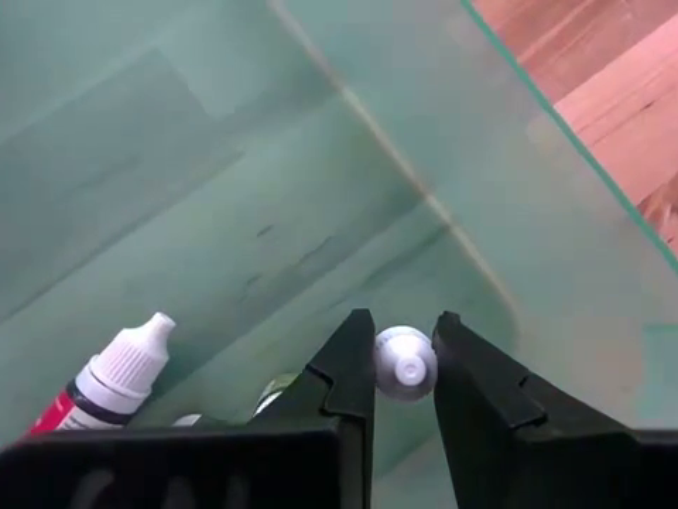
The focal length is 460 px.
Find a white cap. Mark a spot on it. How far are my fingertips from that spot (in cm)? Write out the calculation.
Where the fingertips would meet: pixel (416, 339), depth ≈ 11.0 cm
White cap: pixel (126, 366), depth ≈ 11.5 cm
Ahead = object depth − fingertip depth = 11.5 − 11.0 = 0.5 cm
Right of the fingertips ≈ -7.3 cm
Down from the fingertips ≈ 0.8 cm
Straight-line distance = √(ahead² + right² + down²) = √(0.5² + (-7.3)² + 0.8²) = 7.4 cm
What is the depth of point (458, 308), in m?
0.14
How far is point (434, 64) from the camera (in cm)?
15.1
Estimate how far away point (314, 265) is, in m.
0.14
